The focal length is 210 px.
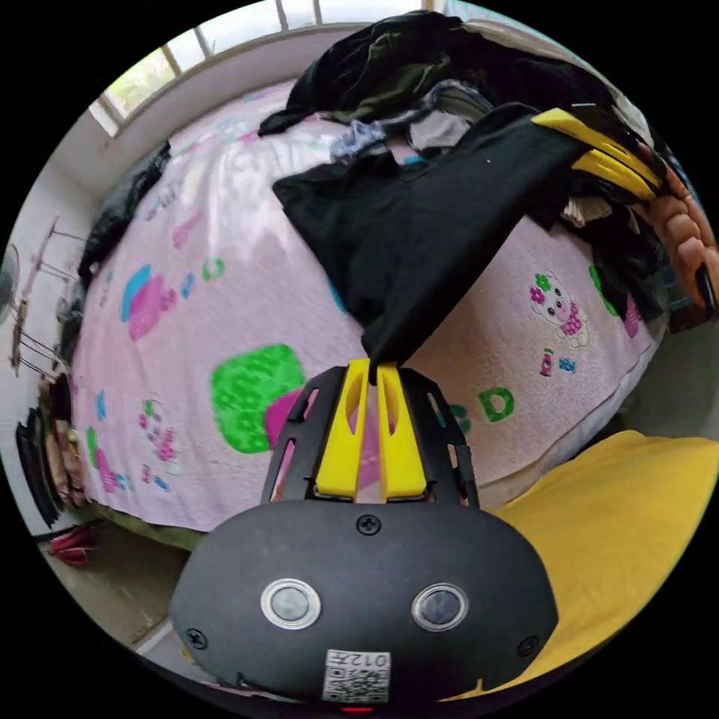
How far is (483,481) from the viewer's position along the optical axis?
26.0 centimetres

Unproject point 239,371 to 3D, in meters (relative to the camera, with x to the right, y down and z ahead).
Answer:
(-0.194, 0.009, 0.298)

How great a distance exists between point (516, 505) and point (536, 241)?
0.536 metres

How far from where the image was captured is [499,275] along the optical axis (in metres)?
0.315

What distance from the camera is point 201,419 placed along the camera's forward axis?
29.0 centimetres

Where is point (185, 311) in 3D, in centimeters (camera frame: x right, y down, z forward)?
(-34.4, -10.4, 31.5)

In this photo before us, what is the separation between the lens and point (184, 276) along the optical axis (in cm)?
32.5

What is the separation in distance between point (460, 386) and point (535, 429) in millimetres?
160

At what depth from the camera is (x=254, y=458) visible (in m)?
0.280

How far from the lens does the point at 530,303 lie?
307 millimetres

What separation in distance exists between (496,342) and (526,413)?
0.125m

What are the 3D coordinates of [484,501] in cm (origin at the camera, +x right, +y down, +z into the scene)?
(19.4, 21.7, 26.3)

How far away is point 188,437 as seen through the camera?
0.987 ft

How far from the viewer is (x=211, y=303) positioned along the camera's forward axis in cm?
31.2

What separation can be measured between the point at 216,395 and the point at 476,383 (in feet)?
1.329

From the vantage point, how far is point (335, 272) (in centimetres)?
30.2

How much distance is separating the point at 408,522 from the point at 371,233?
37.3 centimetres

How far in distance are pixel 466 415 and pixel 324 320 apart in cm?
24.7
